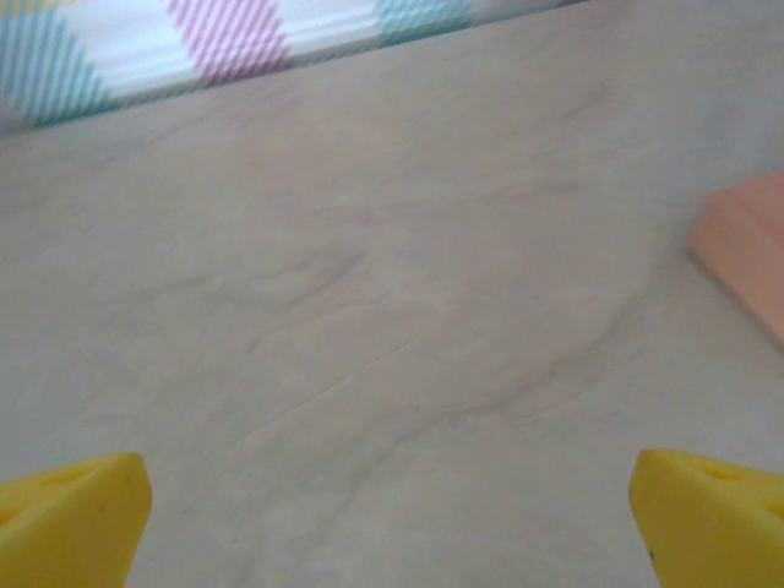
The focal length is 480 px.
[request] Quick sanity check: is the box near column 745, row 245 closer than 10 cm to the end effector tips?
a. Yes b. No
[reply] b
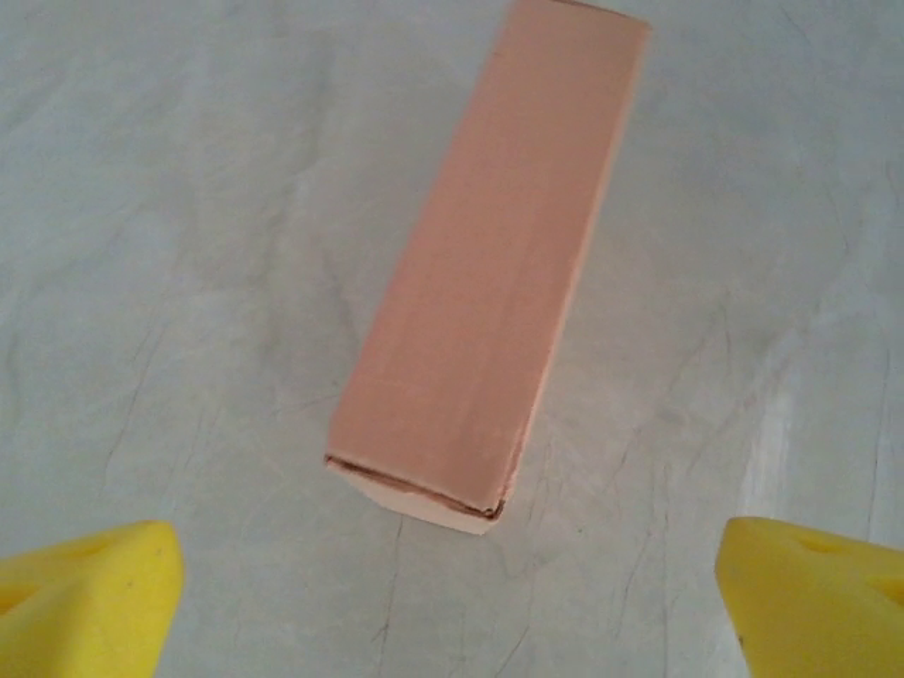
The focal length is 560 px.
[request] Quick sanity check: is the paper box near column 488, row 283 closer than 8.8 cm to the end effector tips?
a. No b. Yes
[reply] b
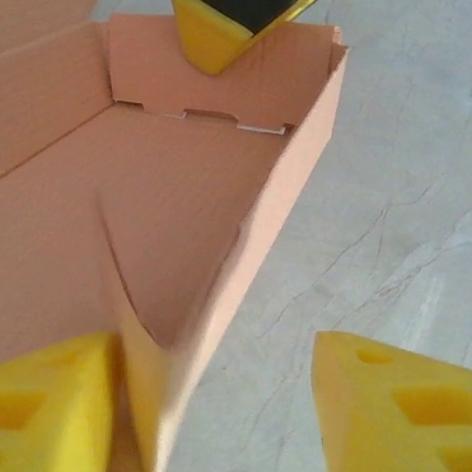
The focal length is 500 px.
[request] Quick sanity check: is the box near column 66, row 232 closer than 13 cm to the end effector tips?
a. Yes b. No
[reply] a
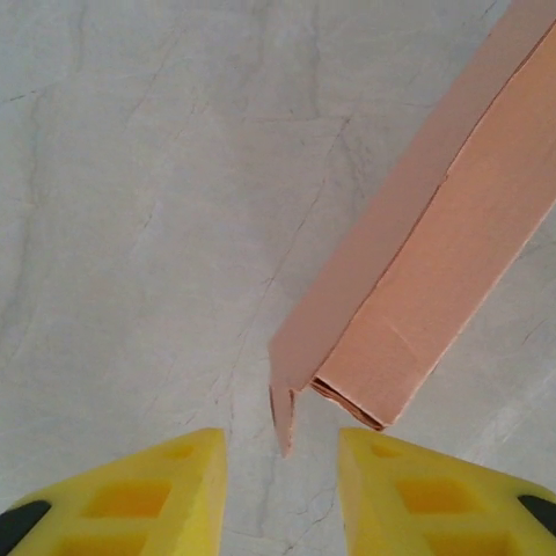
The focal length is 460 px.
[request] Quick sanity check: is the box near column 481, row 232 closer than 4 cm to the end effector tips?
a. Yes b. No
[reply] b
